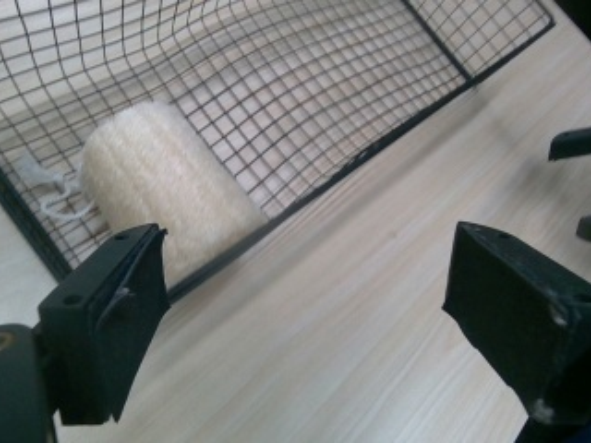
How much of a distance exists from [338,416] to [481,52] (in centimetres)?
35.5

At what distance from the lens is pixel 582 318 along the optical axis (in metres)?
0.066

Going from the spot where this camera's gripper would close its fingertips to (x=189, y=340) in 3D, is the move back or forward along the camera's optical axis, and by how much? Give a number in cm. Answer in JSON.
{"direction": "forward", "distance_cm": 9.8}

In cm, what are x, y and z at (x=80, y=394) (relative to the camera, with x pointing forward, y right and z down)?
(6.3, -3.5, 2.8)

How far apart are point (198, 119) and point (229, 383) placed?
16.3 cm

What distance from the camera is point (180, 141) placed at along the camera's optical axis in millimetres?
180

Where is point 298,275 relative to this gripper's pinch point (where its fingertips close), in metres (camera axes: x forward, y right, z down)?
(0.134, 0.000, 0.026)

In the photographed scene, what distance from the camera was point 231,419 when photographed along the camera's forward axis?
0.683 feet

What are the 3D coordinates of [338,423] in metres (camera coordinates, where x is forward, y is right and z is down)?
(0.229, 0.024, 0.115)

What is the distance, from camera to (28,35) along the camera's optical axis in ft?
0.744

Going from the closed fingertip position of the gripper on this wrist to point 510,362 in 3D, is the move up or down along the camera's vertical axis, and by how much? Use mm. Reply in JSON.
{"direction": "down", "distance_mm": 20}

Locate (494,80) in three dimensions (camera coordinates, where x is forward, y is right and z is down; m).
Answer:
(0.388, 0.186, -0.133)

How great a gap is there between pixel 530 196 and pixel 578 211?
55 millimetres

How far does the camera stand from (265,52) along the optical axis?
0.971 feet

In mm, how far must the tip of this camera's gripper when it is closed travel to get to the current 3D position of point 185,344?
128

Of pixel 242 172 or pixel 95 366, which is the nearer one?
pixel 95 366

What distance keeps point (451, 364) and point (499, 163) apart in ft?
0.592

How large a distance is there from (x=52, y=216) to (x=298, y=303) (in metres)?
0.146

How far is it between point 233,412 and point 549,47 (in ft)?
1.575

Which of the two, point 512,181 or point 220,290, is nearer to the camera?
point 220,290

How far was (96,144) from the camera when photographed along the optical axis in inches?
6.83

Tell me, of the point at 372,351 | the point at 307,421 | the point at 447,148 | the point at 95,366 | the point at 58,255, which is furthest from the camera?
the point at 447,148

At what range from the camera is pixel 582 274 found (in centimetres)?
34.5

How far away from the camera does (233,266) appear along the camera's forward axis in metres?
0.234

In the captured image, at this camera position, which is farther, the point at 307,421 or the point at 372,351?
the point at 372,351

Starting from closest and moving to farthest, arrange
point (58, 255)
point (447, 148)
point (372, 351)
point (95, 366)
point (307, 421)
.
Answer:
point (95, 366)
point (58, 255)
point (307, 421)
point (372, 351)
point (447, 148)

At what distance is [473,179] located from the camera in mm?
334
